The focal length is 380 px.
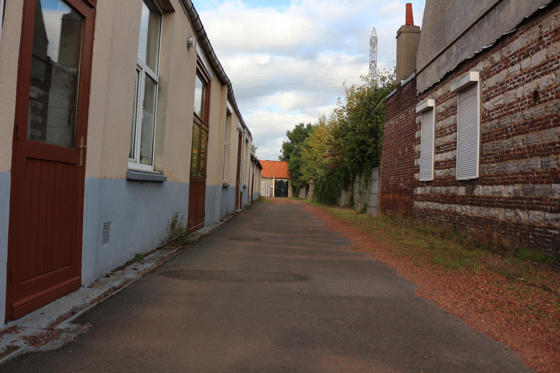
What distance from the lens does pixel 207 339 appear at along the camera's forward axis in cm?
304

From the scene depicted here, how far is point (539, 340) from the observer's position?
121 inches

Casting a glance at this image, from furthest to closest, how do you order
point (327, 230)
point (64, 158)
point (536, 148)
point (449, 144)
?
1. point (327, 230)
2. point (449, 144)
3. point (536, 148)
4. point (64, 158)

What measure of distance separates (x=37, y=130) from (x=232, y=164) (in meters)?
12.8

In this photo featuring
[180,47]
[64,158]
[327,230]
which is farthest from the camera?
[327,230]

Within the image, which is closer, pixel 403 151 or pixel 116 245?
pixel 116 245

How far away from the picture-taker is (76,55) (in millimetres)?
4012

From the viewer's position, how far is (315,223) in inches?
535

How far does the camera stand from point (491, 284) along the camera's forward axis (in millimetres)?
4719

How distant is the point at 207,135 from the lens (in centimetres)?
1104

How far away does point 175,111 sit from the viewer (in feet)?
24.4

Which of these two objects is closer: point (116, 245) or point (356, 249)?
point (116, 245)

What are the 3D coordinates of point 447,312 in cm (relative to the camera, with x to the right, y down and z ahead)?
(167, 126, 383)

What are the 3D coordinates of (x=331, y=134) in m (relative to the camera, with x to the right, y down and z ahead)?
(2.84, -2.89, 21.28)

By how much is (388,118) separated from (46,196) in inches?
478

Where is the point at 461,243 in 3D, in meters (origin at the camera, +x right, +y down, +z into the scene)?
(3.61, 1.14, 7.63)

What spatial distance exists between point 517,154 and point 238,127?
12.9m

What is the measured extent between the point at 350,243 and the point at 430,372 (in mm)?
6071

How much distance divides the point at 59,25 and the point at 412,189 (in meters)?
9.63

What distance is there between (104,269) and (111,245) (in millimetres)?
323

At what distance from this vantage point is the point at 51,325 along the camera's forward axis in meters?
3.16

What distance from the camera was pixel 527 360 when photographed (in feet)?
9.08

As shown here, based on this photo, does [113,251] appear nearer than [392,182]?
Yes
